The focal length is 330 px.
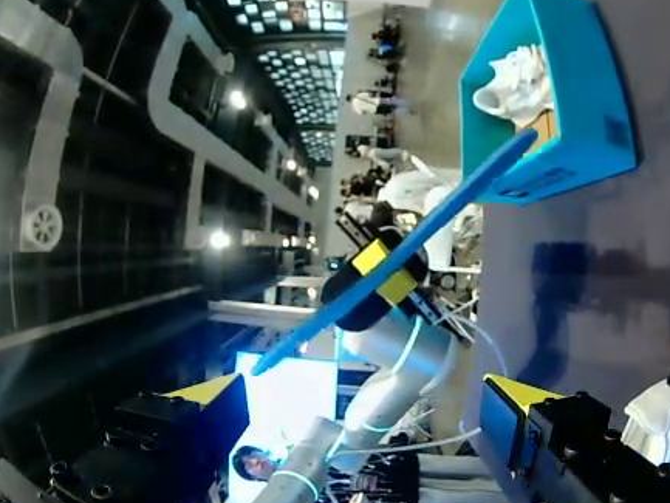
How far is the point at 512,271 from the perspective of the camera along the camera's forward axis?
0.658m

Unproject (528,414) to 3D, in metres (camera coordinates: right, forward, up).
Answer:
(0.052, 0.070, -0.045)

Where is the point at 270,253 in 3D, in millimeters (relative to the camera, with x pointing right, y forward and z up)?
(-1536, 7597, -32)

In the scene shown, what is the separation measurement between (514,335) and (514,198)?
298 millimetres

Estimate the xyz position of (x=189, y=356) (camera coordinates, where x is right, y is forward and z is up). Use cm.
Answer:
(-301.9, 596.8, -211.0)

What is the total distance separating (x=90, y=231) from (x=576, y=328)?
5.299 meters

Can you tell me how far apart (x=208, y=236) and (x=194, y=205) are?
0.772 metres

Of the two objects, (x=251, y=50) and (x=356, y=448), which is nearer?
(x=356, y=448)

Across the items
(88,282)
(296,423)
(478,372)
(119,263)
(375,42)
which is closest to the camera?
(478,372)

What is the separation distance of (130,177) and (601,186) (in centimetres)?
563.1

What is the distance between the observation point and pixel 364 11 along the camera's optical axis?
5.595m

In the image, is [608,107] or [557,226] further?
[557,226]

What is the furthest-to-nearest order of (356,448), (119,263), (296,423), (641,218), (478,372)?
(119,263) > (296,423) > (478,372) > (356,448) > (641,218)

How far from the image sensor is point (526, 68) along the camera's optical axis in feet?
1.344

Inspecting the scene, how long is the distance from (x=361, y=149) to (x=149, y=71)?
4.636 m

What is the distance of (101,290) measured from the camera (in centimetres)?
410.3

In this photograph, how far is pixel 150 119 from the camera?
14.914ft

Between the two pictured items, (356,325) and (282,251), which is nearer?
(356,325)

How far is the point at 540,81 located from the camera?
1.336ft

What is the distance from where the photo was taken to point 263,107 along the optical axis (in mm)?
7569

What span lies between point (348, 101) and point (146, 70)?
447.5cm

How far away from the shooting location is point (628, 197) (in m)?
0.295

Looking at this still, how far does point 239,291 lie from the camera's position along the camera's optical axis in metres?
7.314
